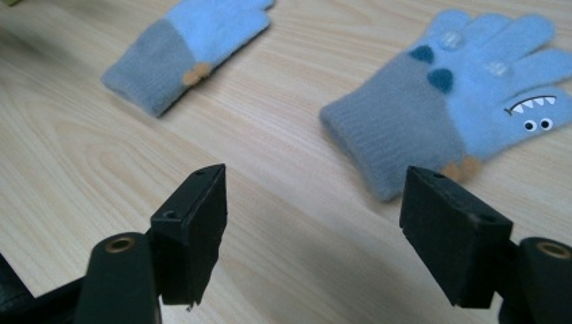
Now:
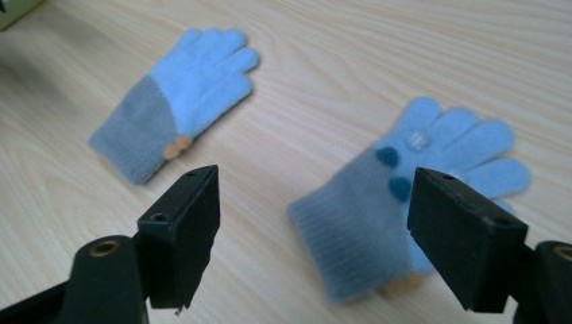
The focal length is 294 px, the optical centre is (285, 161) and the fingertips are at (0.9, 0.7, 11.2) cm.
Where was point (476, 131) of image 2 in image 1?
[513, 26]
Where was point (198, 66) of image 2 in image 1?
[213, 7]
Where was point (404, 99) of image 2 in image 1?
[428, 16]
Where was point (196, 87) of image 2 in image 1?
[212, 23]
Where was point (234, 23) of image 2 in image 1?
out of view
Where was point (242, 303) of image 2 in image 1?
[275, 215]
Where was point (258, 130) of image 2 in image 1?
[279, 58]
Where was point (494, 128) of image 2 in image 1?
[532, 21]
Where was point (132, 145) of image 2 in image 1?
[149, 74]
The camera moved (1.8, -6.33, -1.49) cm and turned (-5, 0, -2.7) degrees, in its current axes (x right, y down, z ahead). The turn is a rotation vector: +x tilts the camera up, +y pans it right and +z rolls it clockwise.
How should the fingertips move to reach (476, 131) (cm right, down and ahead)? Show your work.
Same point in image 1: (513, 26)
Lens distortion: small
With the camera's turn undone = (513, 26) rotated by (5, 0, 2.7) degrees = (530, 5)
Disparity in y = 5 - 131 = -126 px
Pixels from centre = 5 - 161 = -156 px
Depth = (focal length · move down - pixels from centre · move ahead) / disparity = (294 · (-6.33) - (-156) · (-1.49)) / (-126) = (-1861.02 - 232.44) / (-126) = -2093.46 / (-126) = 16.6 cm
Right of the camera = (x - centre x) · depth / focal length = (476 - 285) · 16.6 / 294 = 10.8 cm
Down from the camera = (y - centre y) · depth / focal length = (131 - 161) · 16.6 / 294 = -1.7 cm
Offset = (right, down, depth) - fingertips = (10.8, -1.7, 16.6) - (0.9, 0.7, 11.2) = (9.9, -2.4, 5.4) cm
Is that point where the fingertips would close? no
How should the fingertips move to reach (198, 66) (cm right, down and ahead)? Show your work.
Same point in image 1: (213, 7)
Lens distortion: small
With the camera's turn undone = (213, 7) rotated by (5, 0, 2.7) degrees = (218, -31)
Disparity in y = -31 - 66 = -97 px
Pixels from centre = -31 - 161 = -192 px
Depth = (focal length · move down - pixels from centre · move ahead) / disparity = (294 · (-6.33) - (-192) · (-1.49)) / (-97) = (-1861.02 - 286.08) / (-97) = -2147.1 / (-97) = 22.1 cm
Right of the camera = (x - centre x) · depth / focal length = (198 - 285) · 22.1 / 294 = -6.5 cm
Down from the camera = (y - centre y) · depth / focal length = (66 - 161) · 22.1 / 294 = -7.1 cm
Offset = (right, down, depth) - fingertips = (-6.5, -7.1, 22.1) - (0.9, 0.7, 11.2) = (-7.4, -7.8, 10.9) cm
Is that point where the fingertips would close? no
